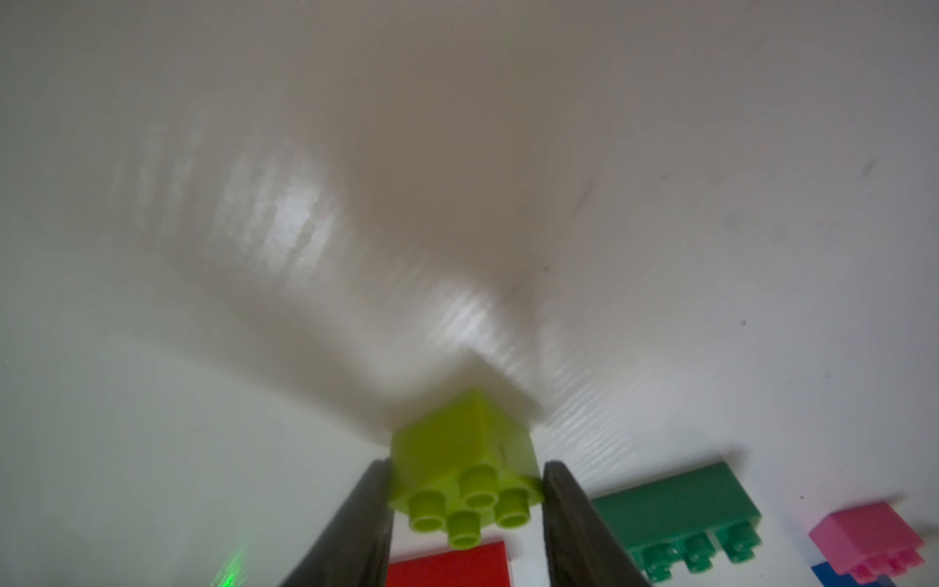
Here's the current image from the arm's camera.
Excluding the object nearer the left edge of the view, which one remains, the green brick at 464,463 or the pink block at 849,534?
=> The pink block
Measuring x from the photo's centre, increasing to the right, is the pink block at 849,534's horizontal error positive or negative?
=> Positive
